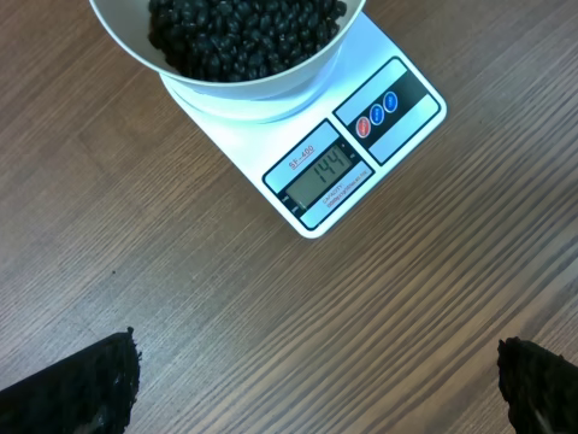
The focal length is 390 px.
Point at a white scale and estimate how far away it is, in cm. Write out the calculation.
Pixel: (316, 142)
Edge pixels: (235, 163), (378, 29)
Span in the image = √((378 − 235)² + (163 − 29)²) = 196 px
True span ≈ 15.0 cm
Distance from the camera = focal length × true span ÷ span in the image = 390 × 15.0 ÷ 196 = 29.8 cm
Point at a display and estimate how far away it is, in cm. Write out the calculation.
Pixel: (331, 164)
Edge pixels: (294, 200), (344, 153)
Span in the image = √((344 − 294)² + (200 − 153)²) = 69 px
True span ≈ 5.2 cm
Distance from the camera = focal length × true span ÷ span in the image = 390 × 5.2 ÷ 69 = 29.4 cm
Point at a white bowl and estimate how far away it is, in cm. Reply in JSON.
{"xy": [119, 24], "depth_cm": 22.8}
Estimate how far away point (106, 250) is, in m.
0.305
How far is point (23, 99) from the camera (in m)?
0.312
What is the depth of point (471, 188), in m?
0.315
